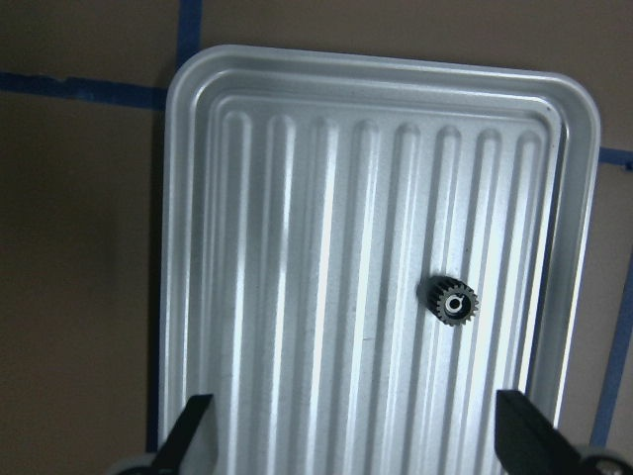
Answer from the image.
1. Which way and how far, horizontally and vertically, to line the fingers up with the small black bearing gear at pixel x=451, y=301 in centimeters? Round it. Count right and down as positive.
+5, -2
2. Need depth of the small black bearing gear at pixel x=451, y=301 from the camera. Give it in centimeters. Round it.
22
